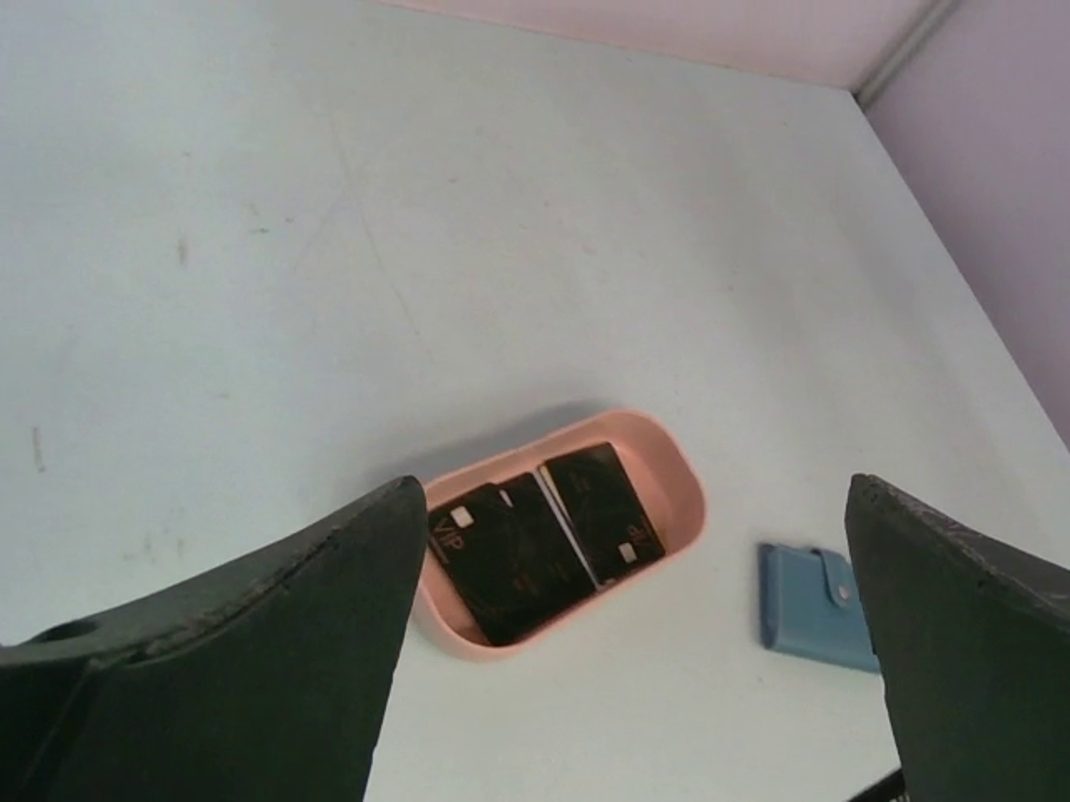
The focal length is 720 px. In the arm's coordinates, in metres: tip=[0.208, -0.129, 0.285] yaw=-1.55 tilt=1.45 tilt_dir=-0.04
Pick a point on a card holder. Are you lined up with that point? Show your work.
Card holder: pixel (811, 605)
Spot straight below the gripper: (398, 703)
Gap right in the picture: about 0.261 m
Gap up in the picture: about 0.079 m
Picture right, in the arm's axes = (cos(yaw), sin(yaw)) = (cos(-1.55), sin(-1.55)) = (0.021, -1.000)
Picture up, in the arm's axes = (-sin(yaw), cos(yaw)) = (1.000, 0.021)
Move = gap right * picture right + gap up * picture up = 0.261 * (0.021, -1.000) + 0.079 * (1.000, 0.021) = (0.084, -0.259) m
New position = tip + move = (0.208, -0.129) + (0.084, -0.259) = (0.292, -0.388) m
Length of the move = sqrt(0.084^2 + (-0.259)^2) = 0.272 m
Lined up (within 0.02 m)? 0.272 >= 0.02, so no
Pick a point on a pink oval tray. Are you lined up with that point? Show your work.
Pink oval tray: pixel (681, 487)
Spot straight below the gripper: (398, 703)
Gap right in the picture: about 0.156 m
Gap up in the picture: about 0.143 m
Picture right, in the arm's axes = (cos(yaw), sin(yaw)) = (cos(-1.55), sin(-1.55)) = (0.021, -1.000)
Picture up, in the arm's axes = (-sin(yaw), cos(yaw)) = (1.000, 0.021)
Move = gap right * picture right + gap up * picture up = 0.156 * (0.021, -1.000) + 0.143 * (1.000, 0.021) = (0.146, -0.153) m
New position = tip + move = (0.208, -0.129) + (0.146, -0.153) = (0.354, -0.282) m
Length of the move = sqrt(0.146^2 + (-0.153)^2) = 0.211 m
Lined up (within 0.02 m)? 0.211 >= 0.02, so no
